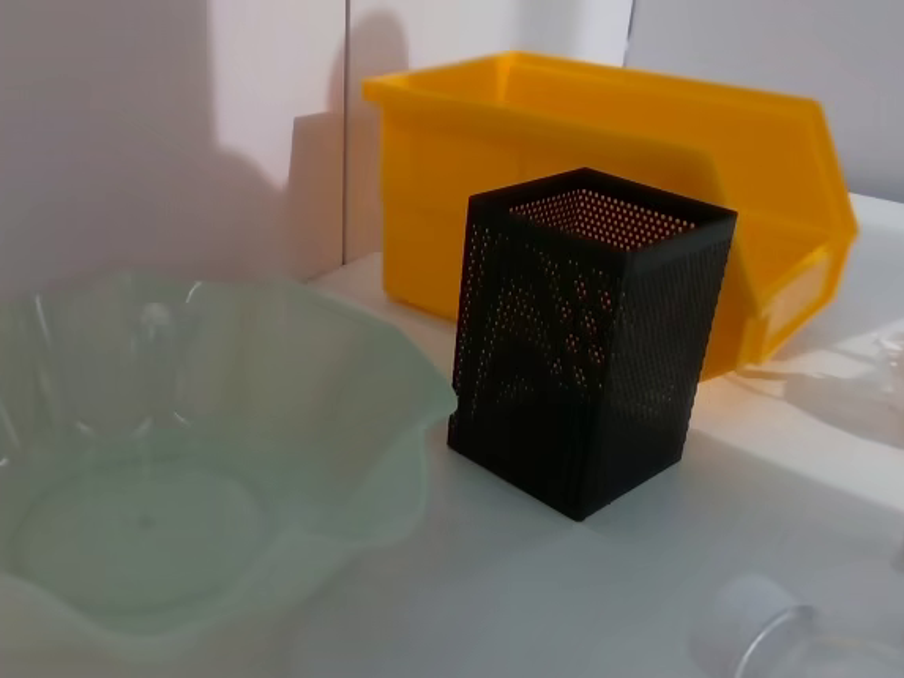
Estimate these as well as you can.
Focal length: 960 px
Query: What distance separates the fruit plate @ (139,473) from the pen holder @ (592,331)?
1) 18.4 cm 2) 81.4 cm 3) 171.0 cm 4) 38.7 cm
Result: 1) 18.4 cm
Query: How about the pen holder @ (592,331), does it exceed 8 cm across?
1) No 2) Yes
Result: 2) Yes
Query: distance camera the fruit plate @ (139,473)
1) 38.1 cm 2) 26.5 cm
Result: 1) 38.1 cm
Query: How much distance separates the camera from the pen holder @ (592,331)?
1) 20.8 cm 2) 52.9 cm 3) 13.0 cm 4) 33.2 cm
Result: 4) 33.2 cm
